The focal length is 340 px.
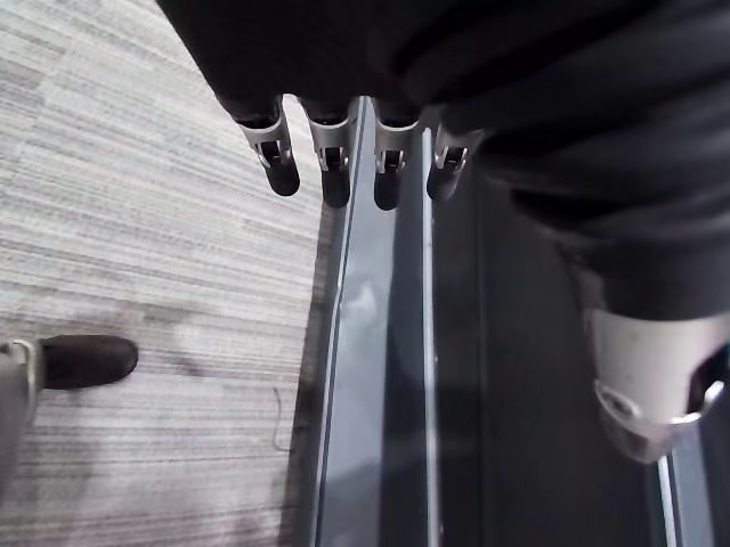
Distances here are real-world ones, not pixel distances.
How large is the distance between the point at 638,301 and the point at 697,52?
5.4 cm

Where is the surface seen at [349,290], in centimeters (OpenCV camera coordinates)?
(-4.2, 1.0, 56.5)

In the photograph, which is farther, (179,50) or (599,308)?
(179,50)

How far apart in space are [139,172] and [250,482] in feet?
1.715

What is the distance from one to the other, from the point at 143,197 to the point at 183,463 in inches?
16.14

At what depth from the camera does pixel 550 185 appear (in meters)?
0.071

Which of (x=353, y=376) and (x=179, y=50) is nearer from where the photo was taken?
(x=353, y=376)

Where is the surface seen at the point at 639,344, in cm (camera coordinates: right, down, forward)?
(6.9, 1.6, 9.2)

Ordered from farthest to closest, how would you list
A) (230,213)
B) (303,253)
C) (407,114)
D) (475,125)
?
(303,253) → (230,213) → (407,114) → (475,125)

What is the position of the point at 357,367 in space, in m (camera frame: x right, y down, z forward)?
(-0.028, 0.131, 0.543)

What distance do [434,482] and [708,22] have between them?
2.102 feet

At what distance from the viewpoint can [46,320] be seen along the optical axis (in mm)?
463

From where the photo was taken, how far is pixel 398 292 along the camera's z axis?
0.609 metres

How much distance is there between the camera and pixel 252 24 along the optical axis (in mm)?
64

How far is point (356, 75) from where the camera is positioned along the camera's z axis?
0.241ft

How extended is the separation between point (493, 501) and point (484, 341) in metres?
0.272

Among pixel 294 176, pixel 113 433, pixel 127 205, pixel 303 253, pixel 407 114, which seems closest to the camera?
pixel 407 114

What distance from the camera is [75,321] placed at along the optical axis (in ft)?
1.571

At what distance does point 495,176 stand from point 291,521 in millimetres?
669

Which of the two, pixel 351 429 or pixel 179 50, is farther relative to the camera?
pixel 179 50

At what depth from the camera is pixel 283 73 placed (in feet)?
0.248

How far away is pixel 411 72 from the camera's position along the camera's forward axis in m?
0.066

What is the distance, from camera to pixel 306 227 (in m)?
0.687
